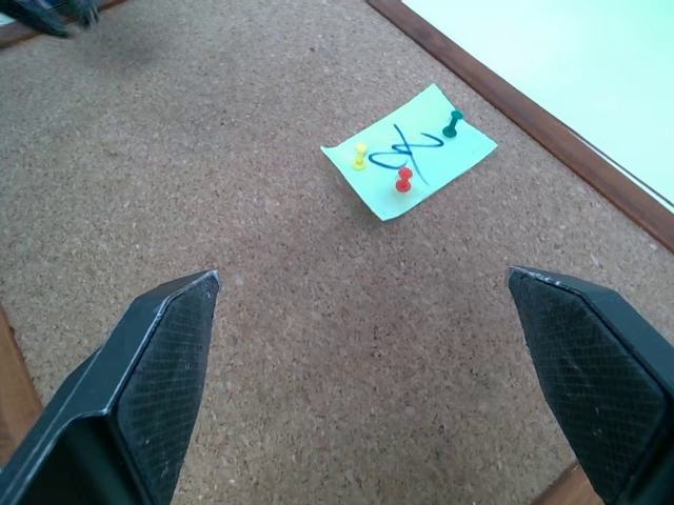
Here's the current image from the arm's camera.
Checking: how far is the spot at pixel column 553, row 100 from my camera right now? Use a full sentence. From the look of it, the spot at pixel column 553, row 100 is 24.3 centimeters from the camera.
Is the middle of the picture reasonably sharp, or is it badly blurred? Reasonably sharp
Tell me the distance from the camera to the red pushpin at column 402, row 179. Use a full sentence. The photo places the red pushpin at column 402, row 179 at a depth of 20.8 centimeters.
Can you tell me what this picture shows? Two dark gripper fingers reach over a speckled brown corkboard, where a light green note with blue handwriting has yellow, red and green pushpins in it.
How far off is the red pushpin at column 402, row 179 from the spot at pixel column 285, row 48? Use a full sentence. The vector from the spot at pixel column 285, row 48 to the red pushpin at column 402, row 179 has a length of 12.6 centimeters.
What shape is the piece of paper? The paper is roughly rectangular, with four corners.
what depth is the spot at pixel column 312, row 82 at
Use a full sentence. Relative to the camera, the spot at pixel column 312, row 82 sits at a depth of 24.8 centimeters.
